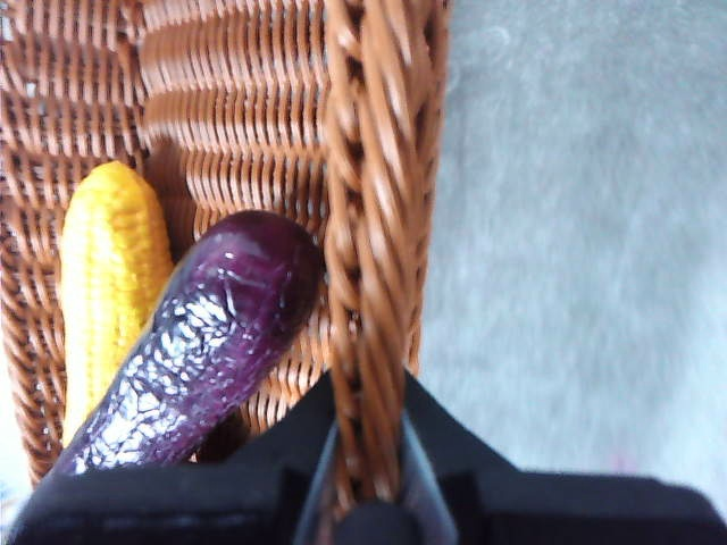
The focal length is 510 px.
Q: From the camera, how far is the yellow corn cob seen at (108, 274)?
1. 18 cm 2. 9 cm 3. 36 cm 4. 5 cm
A: 1.
Q: The dark purple eggplant seen at (205, 341) and the spot at (678, 332): distance?
1. 10 cm 2. 17 cm
A: 2.
Q: Tell me which of the spot at (443, 453) and the dark purple eggplant seen at (205, 341) is more distant from the lens.
1. the dark purple eggplant seen at (205, 341) 2. the spot at (443, 453)
A: 1.
Q: The yellow corn cob seen at (108, 274) to the spot at (253, 233), how far?
1. 3 cm 2. 5 cm 3. 8 cm 4. 1 cm
A: 3.
Q: the spot at (632, 312) or the spot at (253, 233) nearer to camera
1. the spot at (632, 312) 2. the spot at (253, 233)
A: 2.
